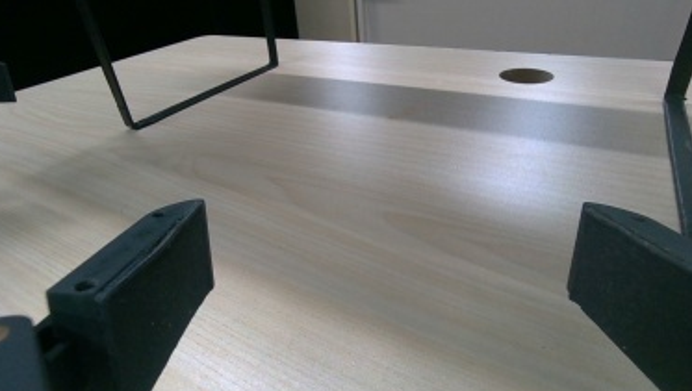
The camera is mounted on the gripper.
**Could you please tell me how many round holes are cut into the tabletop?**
One hole

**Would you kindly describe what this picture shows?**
The picture shows a light wooden table surface with thin black metal supports standing on it, a soft shadow across it, and the dark fingers of a gripper in the foreground.

**I want to know how far pixel (685, 212) is from the camera. Give it in centimeters. No need to be exact.**
Somewhere near 17 cm.

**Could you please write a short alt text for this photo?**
A pale wood-grain tabletop with dark metal frames on it, seen between two dark gripper fingers.

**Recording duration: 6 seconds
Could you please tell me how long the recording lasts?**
The recording lasts 6 seconds.

**Looking at this photo, what's the depth of the leg at (689, 169) in centimeters? No need to be exact.**
Maybe 20 cm.

**which of pixel (99, 165) and pixel (336, 356) does the camera see from farther away**
That's pixel (99, 165).

